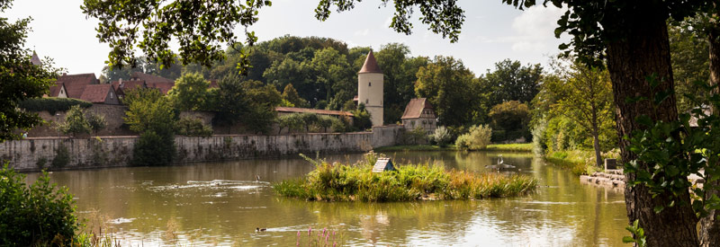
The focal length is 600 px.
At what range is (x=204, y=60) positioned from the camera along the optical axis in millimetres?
5766

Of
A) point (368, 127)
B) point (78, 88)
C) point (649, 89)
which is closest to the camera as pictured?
point (649, 89)

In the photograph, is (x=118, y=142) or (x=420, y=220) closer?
(x=420, y=220)

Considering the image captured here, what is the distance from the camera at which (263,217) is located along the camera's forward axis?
1539cm

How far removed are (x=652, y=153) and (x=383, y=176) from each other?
49.5 ft

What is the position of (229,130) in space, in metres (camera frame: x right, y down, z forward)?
(-12.16, 0.67, 55.41)

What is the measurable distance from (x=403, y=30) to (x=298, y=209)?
408 inches

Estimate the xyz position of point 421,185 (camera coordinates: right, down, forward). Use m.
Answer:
(1.91, 1.92, 18.47)

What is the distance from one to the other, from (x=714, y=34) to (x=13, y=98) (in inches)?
380

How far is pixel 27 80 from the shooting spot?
9547 mm

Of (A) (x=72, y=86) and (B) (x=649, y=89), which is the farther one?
(A) (x=72, y=86)

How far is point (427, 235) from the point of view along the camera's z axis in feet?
40.8

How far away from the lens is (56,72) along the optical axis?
11391 mm

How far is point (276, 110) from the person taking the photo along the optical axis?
197ft

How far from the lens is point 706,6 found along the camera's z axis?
379 centimetres

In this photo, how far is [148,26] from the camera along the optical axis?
568 centimetres

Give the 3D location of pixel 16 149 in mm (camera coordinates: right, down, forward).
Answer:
(-19019, 1446, 33062)

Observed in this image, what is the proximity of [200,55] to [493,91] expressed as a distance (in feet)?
247

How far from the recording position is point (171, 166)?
127ft

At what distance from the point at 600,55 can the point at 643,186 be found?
1.21 metres

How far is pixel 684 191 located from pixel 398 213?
12.2 m

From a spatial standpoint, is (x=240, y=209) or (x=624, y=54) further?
(x=240, y=209)

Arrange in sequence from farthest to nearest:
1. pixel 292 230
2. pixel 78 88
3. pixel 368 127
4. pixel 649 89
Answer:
pixel 368 127 > pixel 78 88 > pixel 292 230 > pixel 649 89
